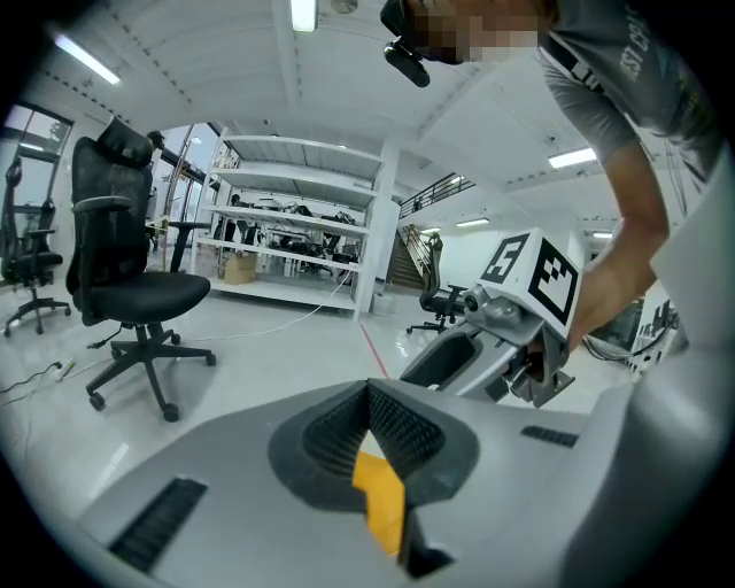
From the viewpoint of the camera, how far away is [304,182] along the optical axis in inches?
65.72

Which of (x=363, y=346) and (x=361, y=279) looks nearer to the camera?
(x=363, y=346)

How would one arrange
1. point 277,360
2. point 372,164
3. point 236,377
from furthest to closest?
point 372,164
point 277,360
point 236,377

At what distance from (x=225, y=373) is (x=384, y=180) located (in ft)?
8.340

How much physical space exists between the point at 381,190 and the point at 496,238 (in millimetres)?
3872

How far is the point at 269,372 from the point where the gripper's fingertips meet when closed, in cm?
100.3

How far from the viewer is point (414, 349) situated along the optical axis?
1.635 meters

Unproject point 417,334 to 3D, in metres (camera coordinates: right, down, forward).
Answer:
(0.623, 0.524, 2.058)

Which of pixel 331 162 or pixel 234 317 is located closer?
pixel 234 317

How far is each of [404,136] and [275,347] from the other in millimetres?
3365

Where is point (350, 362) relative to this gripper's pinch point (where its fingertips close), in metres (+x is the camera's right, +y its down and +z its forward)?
(-0.126, 0.455, 1.089)

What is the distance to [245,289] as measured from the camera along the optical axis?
169.7cm

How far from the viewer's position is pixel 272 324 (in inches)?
56.91

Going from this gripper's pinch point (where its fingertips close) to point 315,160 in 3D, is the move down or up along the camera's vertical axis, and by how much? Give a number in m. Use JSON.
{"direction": "up", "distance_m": 1.798}

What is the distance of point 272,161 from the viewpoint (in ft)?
6.304

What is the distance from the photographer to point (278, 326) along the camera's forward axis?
1.431 meters

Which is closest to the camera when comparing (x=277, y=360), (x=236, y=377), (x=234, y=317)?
(x=236, y=377)

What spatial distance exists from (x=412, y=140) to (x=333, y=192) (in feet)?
5.760

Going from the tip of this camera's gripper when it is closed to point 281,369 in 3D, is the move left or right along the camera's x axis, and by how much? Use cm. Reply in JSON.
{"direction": "left", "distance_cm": 50.9}

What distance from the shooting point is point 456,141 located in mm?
2110

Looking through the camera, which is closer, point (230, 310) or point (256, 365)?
point (256, 365)

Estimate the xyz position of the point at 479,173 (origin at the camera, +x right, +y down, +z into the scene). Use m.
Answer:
(2.168, -2.295, 2.595)

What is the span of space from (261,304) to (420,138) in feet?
10.974

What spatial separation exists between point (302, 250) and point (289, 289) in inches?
21.40

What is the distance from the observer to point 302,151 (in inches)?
66.27

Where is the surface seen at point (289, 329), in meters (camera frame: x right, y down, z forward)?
(-0.693, 0.329, 1.458)

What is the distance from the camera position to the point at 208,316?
1.197 meters
